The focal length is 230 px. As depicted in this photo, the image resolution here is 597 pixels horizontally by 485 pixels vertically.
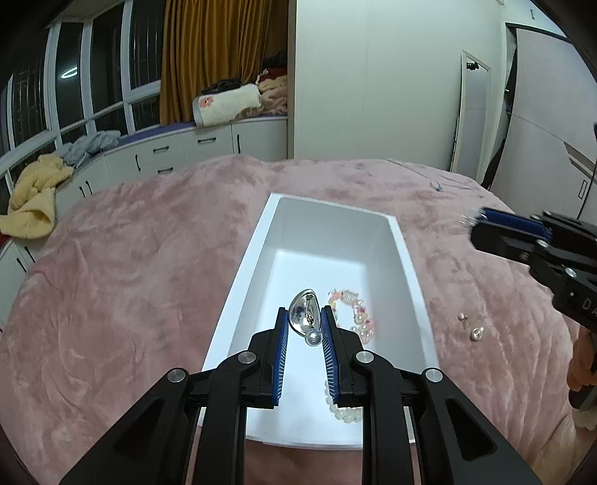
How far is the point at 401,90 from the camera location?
1.00 m

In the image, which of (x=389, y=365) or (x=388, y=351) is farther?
(x=388, y=351)

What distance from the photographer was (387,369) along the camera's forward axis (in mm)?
68

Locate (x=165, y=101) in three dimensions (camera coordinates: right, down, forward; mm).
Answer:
(-1159, -1334, 1362)

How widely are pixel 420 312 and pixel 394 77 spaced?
1.40 metres

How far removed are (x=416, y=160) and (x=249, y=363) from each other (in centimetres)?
168.1

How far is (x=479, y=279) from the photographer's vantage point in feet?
1.19

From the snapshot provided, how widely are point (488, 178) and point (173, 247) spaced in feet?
7.55

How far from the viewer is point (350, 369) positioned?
7.2 centimetres

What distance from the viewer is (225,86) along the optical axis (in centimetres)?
112.8

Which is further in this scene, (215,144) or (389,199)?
(215,144)

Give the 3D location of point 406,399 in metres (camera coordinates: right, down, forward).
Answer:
(0.036, 0.048, 0.061)

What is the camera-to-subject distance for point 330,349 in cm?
8.4

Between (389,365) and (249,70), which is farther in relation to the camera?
(249,70)

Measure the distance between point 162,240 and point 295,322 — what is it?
36.1 centimetres

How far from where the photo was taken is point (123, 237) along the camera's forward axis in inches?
16.27

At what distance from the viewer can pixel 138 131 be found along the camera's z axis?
5.021ft
